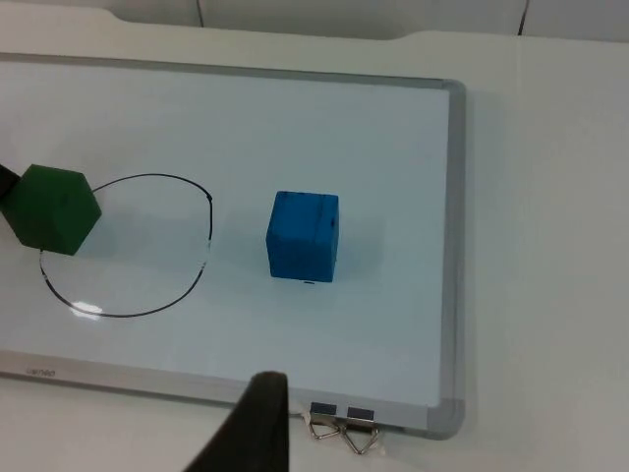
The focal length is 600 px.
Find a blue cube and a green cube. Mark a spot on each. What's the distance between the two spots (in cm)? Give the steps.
Blue cube: at (304, 237), depth ≈ 43.5 cm
Green cube: at (51, 209), depth ≈ 45.9 cm
Difference in the image plane ≈ 19.3 cm
Depth difference = 45.9 − 43.5 = 2.4 cm
Total distance = √(difference in the image plane² + depth difference²) = √(19.3² + 2.4²) = 19.4 cm
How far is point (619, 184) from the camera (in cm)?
53.6
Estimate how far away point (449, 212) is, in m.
0.517
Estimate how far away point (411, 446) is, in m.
0.388
